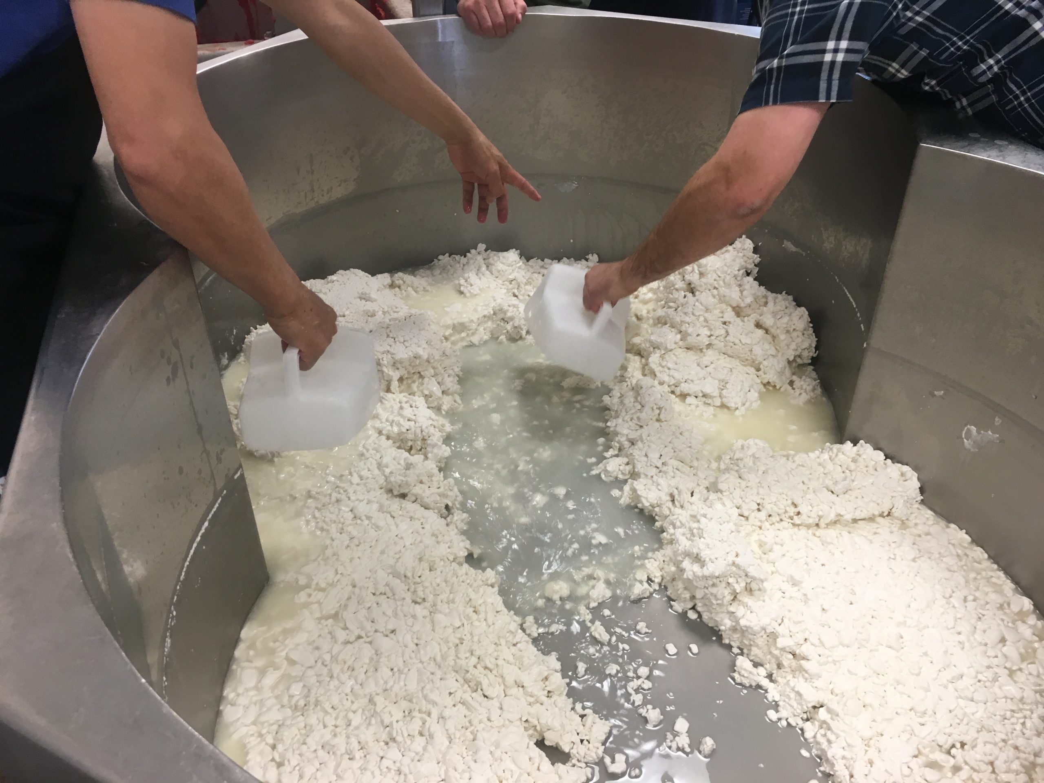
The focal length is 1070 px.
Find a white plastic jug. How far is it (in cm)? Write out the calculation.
Position in the image: (308, 394)
Edge pixels: (239, 419), (376, 368)
Span in the image = √((376 − 239)² + (419 − 368)²) = 146 px
Actual span ≈ 18.0 cm
Distance = focal length × actual span / span in the image = 1070 × 18.0 / 146 = 131.9 cm
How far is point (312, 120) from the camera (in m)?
1.66
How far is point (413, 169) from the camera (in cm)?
179.2
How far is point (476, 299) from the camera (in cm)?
180.6
